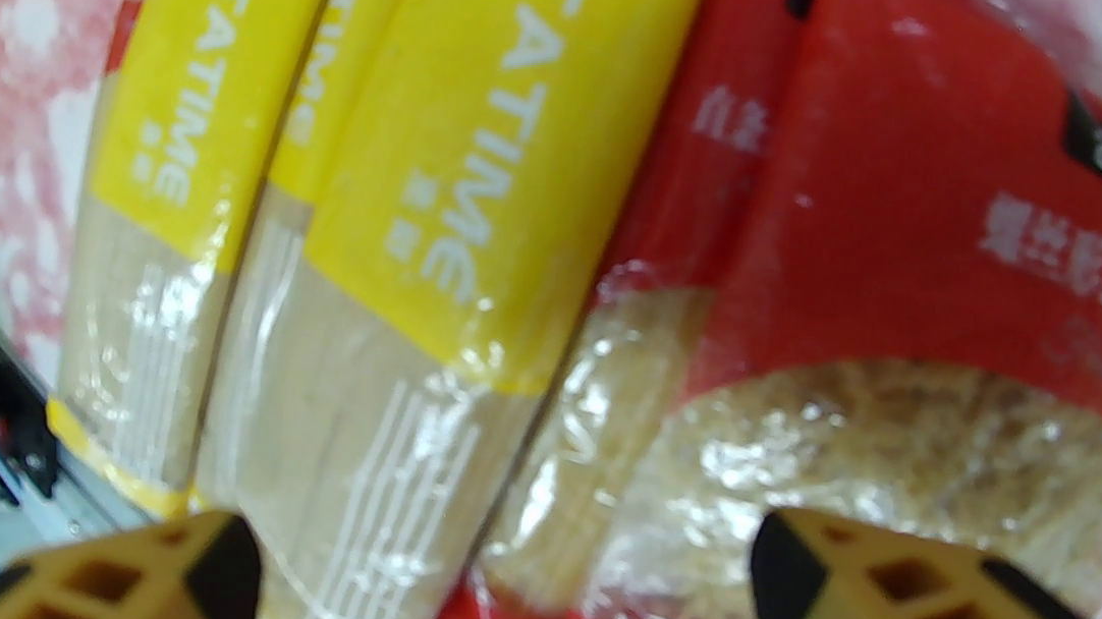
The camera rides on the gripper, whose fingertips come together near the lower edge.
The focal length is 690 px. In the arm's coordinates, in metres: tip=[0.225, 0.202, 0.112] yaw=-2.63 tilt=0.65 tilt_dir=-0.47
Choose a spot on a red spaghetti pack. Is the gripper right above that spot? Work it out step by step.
Red spaghetti pack: pixel (707, 144)
Going straight down, the gripper lands at: (637, 440)
Offset right in the picture ≈ 0.019 m
Offset up in the picture ≈ 0.070 m
Picture right, in the arm's axes = (cos(yaw), sin(yaw)) = (cos(-2.63), sin(-2.63)) = (-0.872, -0.490)
Picture up, in the arm's axes = (-sin(yaw), cos(yaw)) = (0.490, -0.872)
Move = offset right × picture right + offset up × picture up = 0.019 × (-0.872, -0.490) + 0.070 × (0.490, -0.872) = (0.018, -0.070) m
Goal = tip + move = (0.225, 0.202) + (0.018, -0.070) = (0.243, 0.132) m
Distance to move = √(0.018² + (-0.070)²) = 0.072 m
Lined up (within 0.02 m)? 0.072 ≥ 0.02, so no
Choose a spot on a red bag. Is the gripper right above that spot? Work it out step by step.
Red bag: pixel (933, 194)
Going straight down, the gripper lands at: (637, 440)
Offset right in the picture ≈ 0.068 m
Offset up in the picture ≈ 0.056 m
Picture right, in the arm's axes = (cos(yaw), sin(yaw)) = (cos(-2.63), sin(-2.63)) = (-0.872, -0.490)
Picture up, in the arm's axes = (-sin(yaw), cos(yaw)) = (0.490, -0.872)
Move = offset right × picture right + offset up × picture up = 0.068 × (-0.872, -0.490) + 0.056 × (0.490, -0.872) = (-0.032, -0.082) m
Goal = tip + move = (0.225, 0.202) + (-0.032, -0.082) = (0.193, 0.120) m
Distance to move = √((-0.032)² + (-0.082)²) = 0.088 m
Lined up (within 0.02 m)? 0.088 ≥ 0.02, so no
